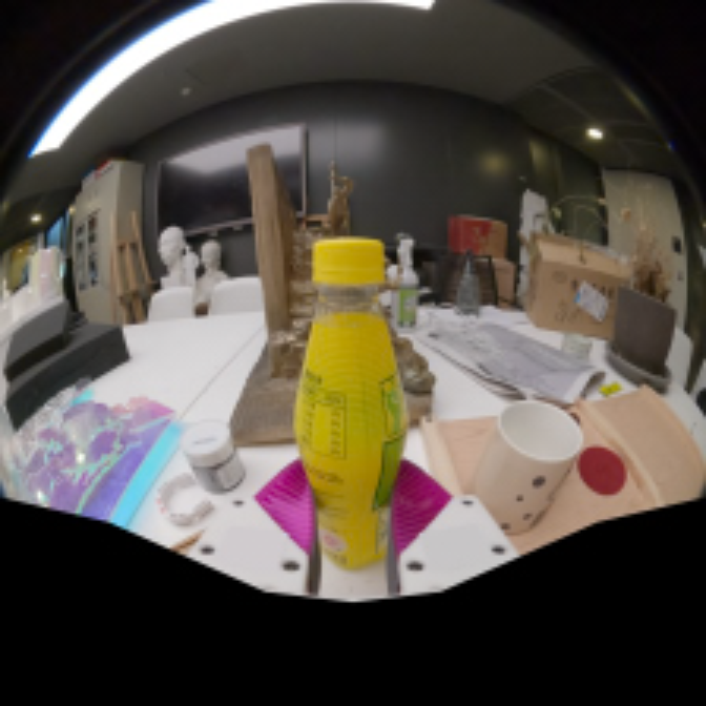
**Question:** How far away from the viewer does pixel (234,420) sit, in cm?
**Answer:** Somewhere near 31.6 cm.

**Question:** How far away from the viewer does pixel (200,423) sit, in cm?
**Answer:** Somewhere near 25.3 cm.

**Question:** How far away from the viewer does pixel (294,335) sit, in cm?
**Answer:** Somewhere near 40.3 cm.

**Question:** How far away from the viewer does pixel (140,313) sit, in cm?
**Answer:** Somewhere near 204.2 cm.

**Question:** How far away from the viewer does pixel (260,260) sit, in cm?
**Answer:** Somewhere near 36.7 cm.

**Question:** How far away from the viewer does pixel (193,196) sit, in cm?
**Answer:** Somewhere near 187.0 cm.

